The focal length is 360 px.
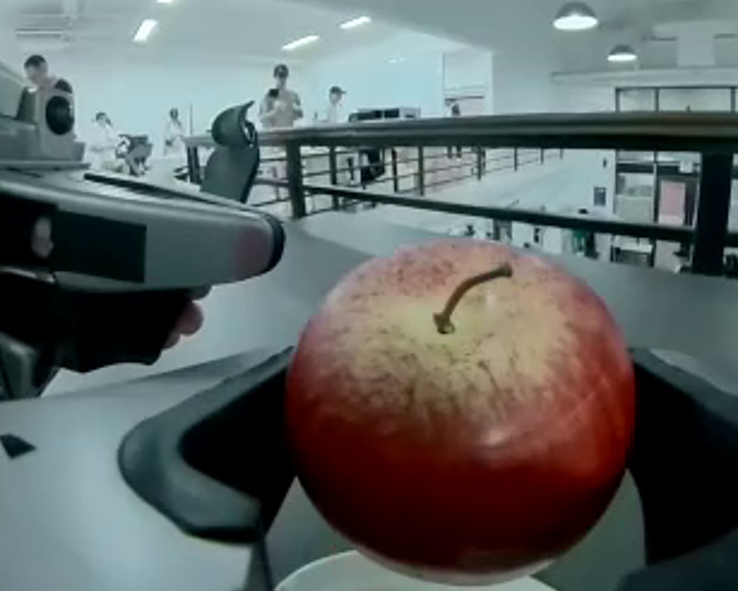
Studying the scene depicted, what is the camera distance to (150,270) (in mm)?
119

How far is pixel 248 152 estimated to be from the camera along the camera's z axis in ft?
4.11

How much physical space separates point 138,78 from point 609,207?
853.4 cm

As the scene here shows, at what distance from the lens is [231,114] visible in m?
1.27

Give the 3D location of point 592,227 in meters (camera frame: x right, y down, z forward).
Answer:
(0.457, -0.121, 0.650)

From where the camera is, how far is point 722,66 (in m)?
2.92

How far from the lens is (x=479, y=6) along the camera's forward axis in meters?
3.29

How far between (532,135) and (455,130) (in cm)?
20.2

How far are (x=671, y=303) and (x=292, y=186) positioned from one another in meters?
1.35

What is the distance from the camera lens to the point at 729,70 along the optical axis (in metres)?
2.88

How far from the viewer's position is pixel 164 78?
5092 mm

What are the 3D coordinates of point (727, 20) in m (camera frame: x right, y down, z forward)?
(4.840, -3.482, 2.378)

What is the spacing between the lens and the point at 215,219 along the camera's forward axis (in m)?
0.12

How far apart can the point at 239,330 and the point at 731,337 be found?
24.99 inches

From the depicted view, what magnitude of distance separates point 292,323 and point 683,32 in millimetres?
6217

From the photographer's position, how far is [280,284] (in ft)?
2.19

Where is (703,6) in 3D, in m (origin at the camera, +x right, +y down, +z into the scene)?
(4.502, -3.729, 2.472)
